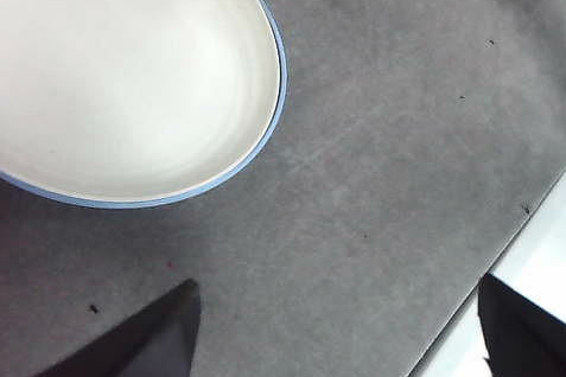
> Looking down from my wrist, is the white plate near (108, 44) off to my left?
Yes
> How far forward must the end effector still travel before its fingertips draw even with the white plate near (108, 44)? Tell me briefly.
About 204 mm, forward only.
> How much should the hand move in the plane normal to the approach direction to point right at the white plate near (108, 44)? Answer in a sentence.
The gripper should go 132 mm to the left and 27 mm up.
